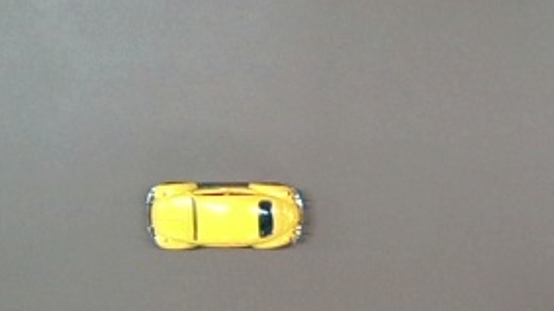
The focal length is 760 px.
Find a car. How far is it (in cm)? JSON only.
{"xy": [257, 216], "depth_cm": 52.2}
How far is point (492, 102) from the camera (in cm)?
54.7
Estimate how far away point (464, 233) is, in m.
0.558
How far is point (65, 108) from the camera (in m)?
0.553
